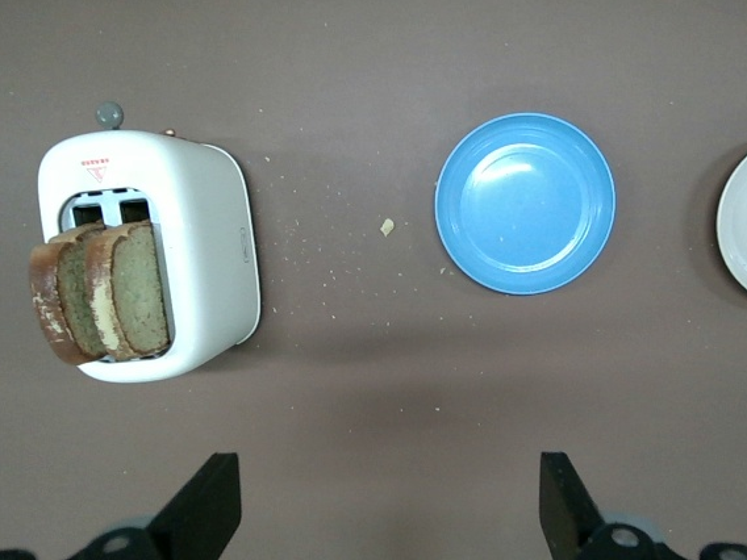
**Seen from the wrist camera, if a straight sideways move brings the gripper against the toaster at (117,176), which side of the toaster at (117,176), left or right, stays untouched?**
Left

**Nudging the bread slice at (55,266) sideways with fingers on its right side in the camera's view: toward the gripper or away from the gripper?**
Away from the gripper

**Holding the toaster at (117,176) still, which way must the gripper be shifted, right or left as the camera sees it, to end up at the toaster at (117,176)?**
Left

